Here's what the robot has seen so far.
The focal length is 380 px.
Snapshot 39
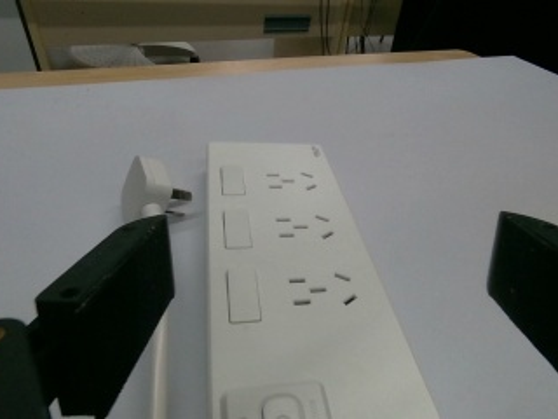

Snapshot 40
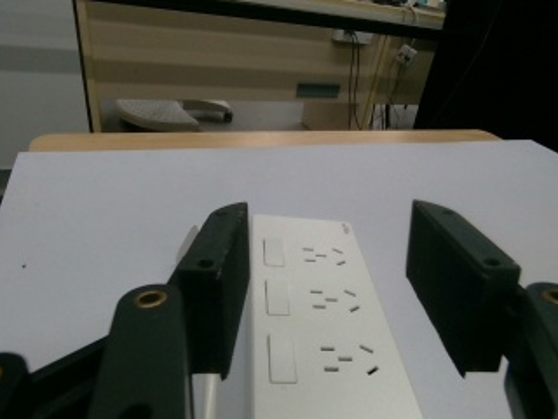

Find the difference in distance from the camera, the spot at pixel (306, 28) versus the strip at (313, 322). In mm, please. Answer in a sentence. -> That's about 1378 mm.
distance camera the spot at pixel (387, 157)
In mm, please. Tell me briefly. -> Approximately 525 mm.
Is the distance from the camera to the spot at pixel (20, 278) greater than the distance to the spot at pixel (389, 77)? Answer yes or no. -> no
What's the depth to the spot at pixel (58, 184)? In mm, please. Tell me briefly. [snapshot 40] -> Maybe 358 mm.
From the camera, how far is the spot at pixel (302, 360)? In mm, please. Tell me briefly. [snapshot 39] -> Looks like 151 mm.
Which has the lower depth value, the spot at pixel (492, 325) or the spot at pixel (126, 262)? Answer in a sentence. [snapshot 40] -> The nearer one is the spot at pixel (492, 325).
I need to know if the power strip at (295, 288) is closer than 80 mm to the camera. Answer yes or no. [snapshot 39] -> no
